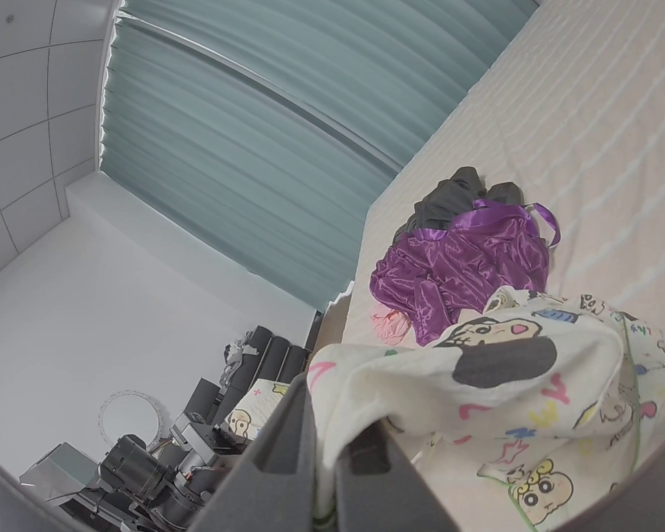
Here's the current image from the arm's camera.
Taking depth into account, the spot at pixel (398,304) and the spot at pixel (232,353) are 1.9 m apart.
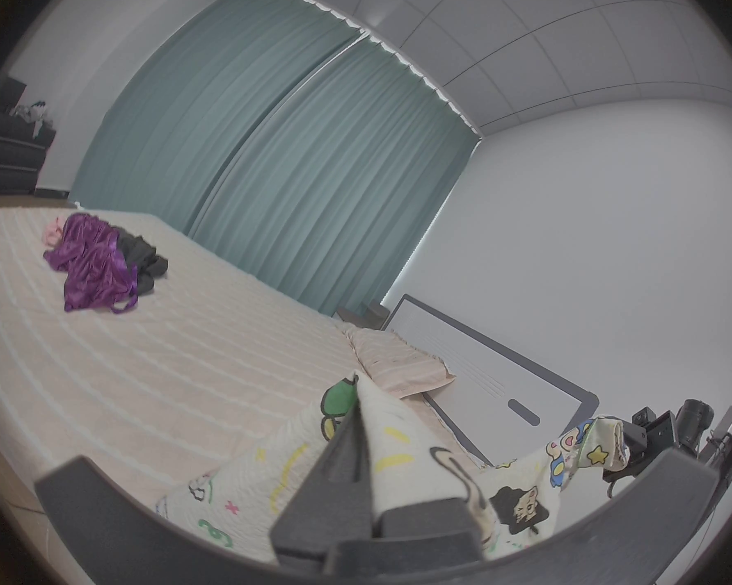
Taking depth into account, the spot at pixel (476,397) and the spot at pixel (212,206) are 2.1 m apart.
